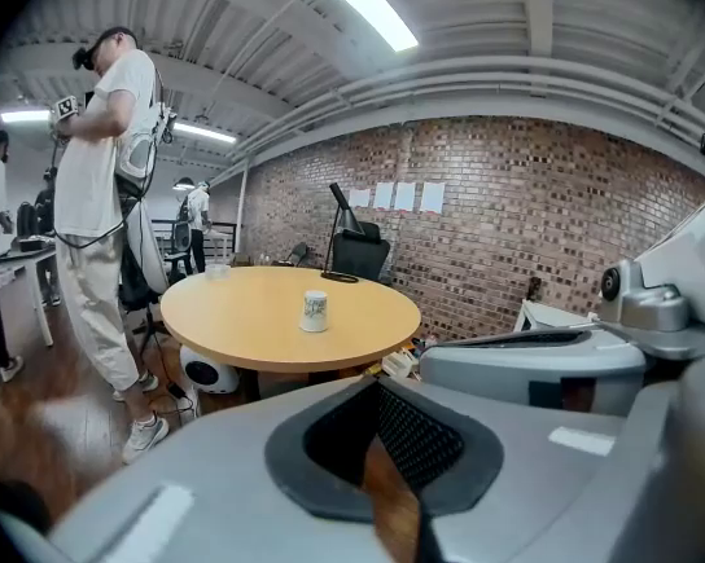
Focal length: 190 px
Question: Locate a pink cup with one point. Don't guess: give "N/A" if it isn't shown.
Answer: N/A

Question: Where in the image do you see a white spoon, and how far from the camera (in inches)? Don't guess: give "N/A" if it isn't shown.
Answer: N/A

Question: How far are point (288,333) and point (284,219) from each other? In inches, please.
Answer: about 129.3 in

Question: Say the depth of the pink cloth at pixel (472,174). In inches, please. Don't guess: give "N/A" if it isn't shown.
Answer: N/A

